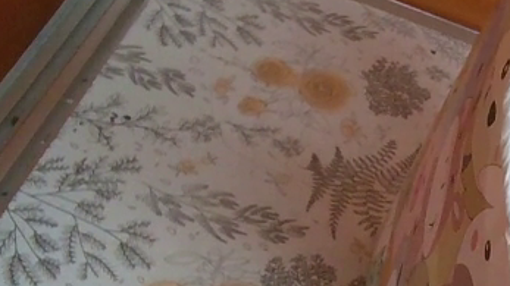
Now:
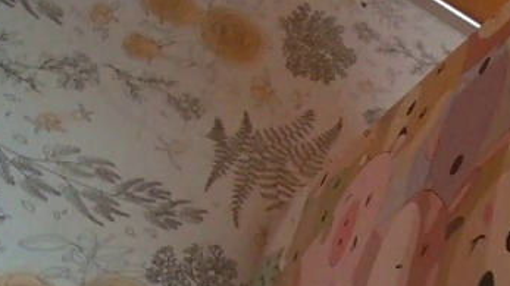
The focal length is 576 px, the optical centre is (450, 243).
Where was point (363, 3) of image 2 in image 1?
[433, 51]
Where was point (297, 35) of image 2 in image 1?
[377, 83]
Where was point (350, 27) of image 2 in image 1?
[423, 71]
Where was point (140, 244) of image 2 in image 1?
[255, 256]
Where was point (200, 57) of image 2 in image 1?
[298, 109]
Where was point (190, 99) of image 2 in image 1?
[291, 140]
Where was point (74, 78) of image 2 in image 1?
[203, 134]
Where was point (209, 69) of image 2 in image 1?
[306, 117]
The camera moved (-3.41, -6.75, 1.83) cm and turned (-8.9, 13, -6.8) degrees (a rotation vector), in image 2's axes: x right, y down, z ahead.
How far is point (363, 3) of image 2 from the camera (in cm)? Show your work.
In image 1: (433, 51)
Lens distortion: small
Corrected for the turn = (433, 51) rotated by (8.9, -13, 6.8) degrees = (324, -71)
Shift in y = -71 - 3 = -74 px
Pixels from centre = -71 - 243 = -314 px
Depth = (focal length * move down - pixels from centre * move ahead) / shift = (576 * (-6.75) - (-314) * 1.83) / (-74) = (-3888 - (-574.62)) / (-74) = -3313.38 / (-74) = 44.8 cm
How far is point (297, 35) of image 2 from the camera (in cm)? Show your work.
In image 1: (377, 83)
Lens distortion: small
Corrected for the turn = (377, 83) rotated by (8.9, -13, 6.8) degrees = (257, -48)
Shift in y = -48 - 35 = -83 px
Pixels from centre = -48 - 243 = -291 px
Depth = (focal length * move down - pixels from centre * move ahead) / shift = (576 * (-6.75) - (-291) * 1.83) / (-83) = (-3888 - (-532.53)) / (-83) = -3355.47 / (-83) = 40.4 cm
